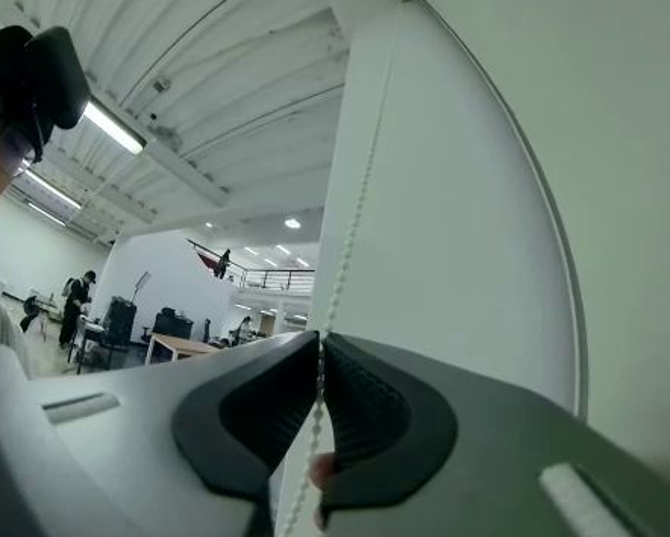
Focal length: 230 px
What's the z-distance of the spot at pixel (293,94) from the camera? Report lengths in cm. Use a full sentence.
The estimated depth of the spot at pixel (293,94) from the camera is 108.6 cm.
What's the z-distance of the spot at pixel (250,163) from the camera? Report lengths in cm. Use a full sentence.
The estimated depth of the spot at pixel (250,163) from the camera is 170.5 cm.
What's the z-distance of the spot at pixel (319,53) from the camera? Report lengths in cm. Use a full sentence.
The estimated depth of the spot at pixel (319,53) from the camera is 83.4 cm.
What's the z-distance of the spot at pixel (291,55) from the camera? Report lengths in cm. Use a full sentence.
The estimated depth of the spot at pixel (291,55) from the camera is 84.5 cm.
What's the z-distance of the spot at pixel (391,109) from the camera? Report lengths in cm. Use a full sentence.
The estimated depth of the spot at pixel (391,109) from the camera is 25.6 cm.
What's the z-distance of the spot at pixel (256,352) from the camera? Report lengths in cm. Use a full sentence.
The estimated depth of the spot at pixel (256,352) from the camera is 8.5 cm.
